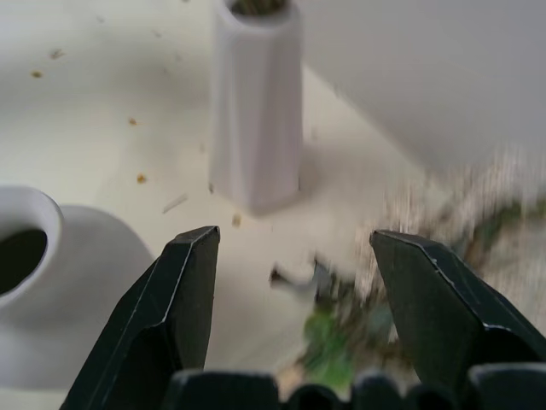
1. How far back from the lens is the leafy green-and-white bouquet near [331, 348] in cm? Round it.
Somewhere near 20 cm.
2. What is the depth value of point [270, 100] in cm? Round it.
Its depth is about 21 cm.
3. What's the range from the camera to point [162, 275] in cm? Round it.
It's 7 cm away.
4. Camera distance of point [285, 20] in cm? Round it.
About 18 cm.
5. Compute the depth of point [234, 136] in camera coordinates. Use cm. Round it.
The camera is 23 cm from point [234, 136].
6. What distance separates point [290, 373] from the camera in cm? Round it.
Roughly 20 cm from the viewpoint.
